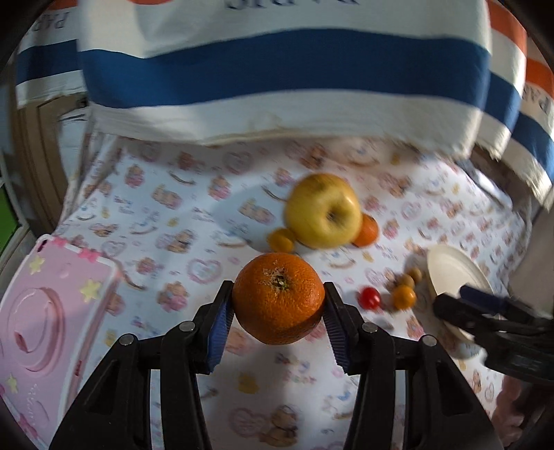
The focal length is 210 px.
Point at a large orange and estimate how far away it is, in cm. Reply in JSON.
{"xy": [277, 291], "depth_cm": 9.5}
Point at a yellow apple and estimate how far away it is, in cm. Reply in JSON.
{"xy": [322, 210], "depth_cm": 21.0}
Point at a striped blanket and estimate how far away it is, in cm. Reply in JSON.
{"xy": [235, 68], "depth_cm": 14.5}
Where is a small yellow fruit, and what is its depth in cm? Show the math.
Location: (281, 239)
Edges: (266, 239), (295, 241)
Size in pixels = √((295 − 266)² + (241 − 239)²) = 29 px
True size ≈ 3.2 cm
Depth = focal length × true size / size in pixels = 210 × 3.2 / 29 = 23.2 cm
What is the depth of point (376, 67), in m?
0.128
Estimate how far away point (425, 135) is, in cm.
12.9
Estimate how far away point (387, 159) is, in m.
0.236
